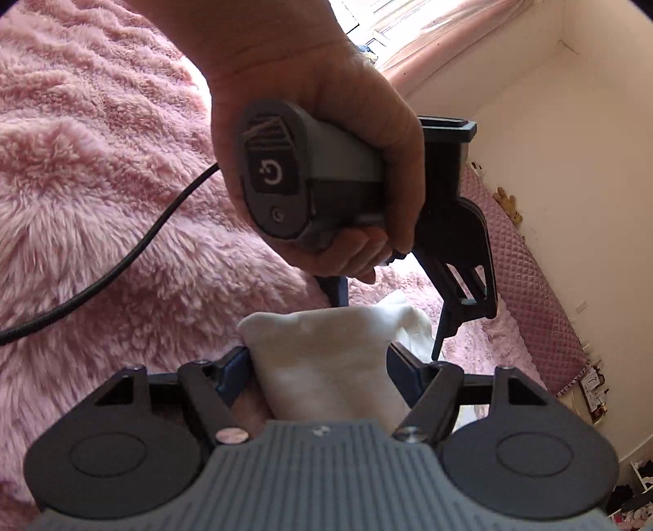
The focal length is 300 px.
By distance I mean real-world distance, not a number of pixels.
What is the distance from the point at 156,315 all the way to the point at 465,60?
207.1 centimetres

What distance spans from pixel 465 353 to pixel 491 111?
2.350 m

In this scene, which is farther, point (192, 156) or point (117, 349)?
point (192, 156)

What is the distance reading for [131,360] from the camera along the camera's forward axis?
8.9 centimetres

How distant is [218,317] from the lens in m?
0.137

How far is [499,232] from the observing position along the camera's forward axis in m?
1.825

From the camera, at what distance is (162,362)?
0.325ft

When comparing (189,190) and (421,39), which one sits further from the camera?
(421,39)

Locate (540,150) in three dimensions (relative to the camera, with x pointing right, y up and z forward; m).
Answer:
(1.718, 0.982, 1.815)

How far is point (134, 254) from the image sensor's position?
11.1 centimetres

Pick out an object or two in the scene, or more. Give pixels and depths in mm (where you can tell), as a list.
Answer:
- black cable (105, 282)
- quilted pink headboard (531, 294): 1680 mm

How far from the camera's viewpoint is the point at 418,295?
0.490 meters

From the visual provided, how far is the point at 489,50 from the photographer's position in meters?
1.349

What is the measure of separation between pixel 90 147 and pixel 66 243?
63 mm

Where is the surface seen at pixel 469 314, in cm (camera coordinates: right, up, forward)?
(9.7, -2.6, 18.5)

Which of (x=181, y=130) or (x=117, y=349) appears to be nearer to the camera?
(x=117, y=349)

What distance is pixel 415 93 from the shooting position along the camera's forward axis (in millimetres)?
1544

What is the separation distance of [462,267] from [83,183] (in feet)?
0.690
